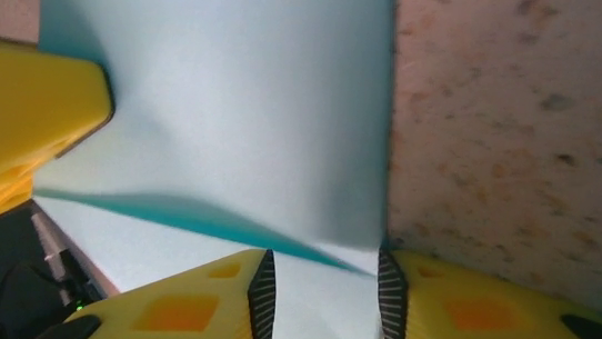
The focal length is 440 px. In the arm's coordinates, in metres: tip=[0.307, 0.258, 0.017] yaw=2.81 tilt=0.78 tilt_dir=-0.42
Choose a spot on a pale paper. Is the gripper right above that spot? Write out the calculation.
Pale paper: at (220, 5)
Where the gripper would land: (358, 247)
Offset right in the image ≈ -0.039 m
Offset up in the image ≈ 0.051 m
Image right, in the arm's axes = (cos(yaw), sin(yaw)) = (cos(2.81), sin(2.81)) = (-0.946, 0.326)
Image up, in the arm's axes = (-sin(yaw), cos(yaw)) = (-0.326, -0.946)
Move = offset right × image right + offset up × image up = -0.039 × (-0.946, 0.326) + 0.051 × (-0.326, -0.946) = (0.020, -0.061) m
New position = tip + move = (0.307, 0.258) + (0.020, -0.061) = (0.327, 0.197) m
Length of the move = √(0.020² + (-0.061)²) = 0.064 m
Lined up (within 0.02 m)? 0.064 ≥ 0.02, so no
